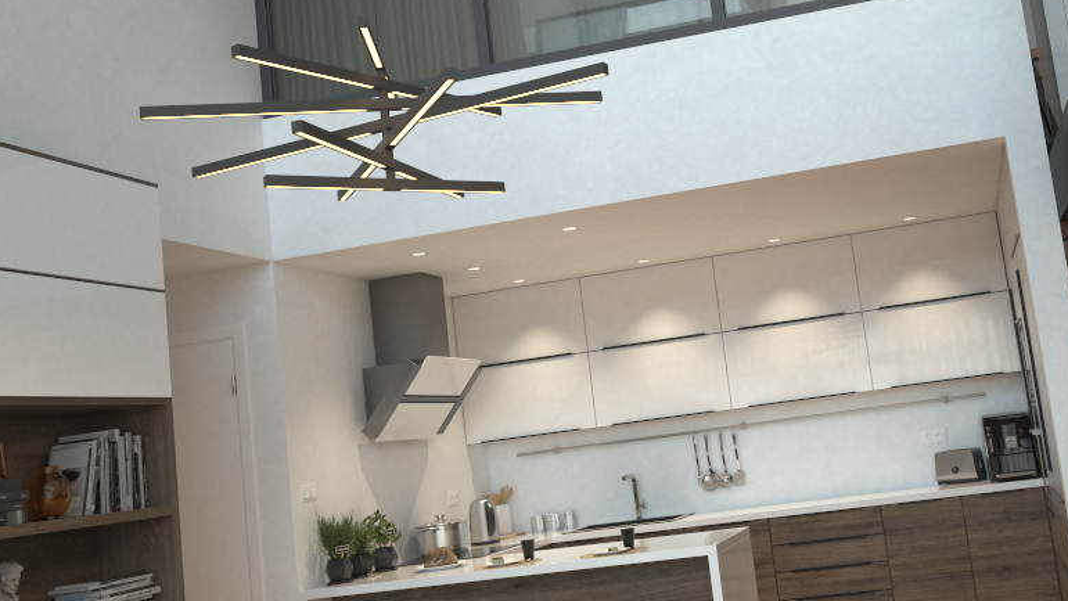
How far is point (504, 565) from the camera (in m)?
5.662
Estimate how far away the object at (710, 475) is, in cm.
769.7
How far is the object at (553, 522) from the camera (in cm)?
784.0
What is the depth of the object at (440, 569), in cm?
591.2
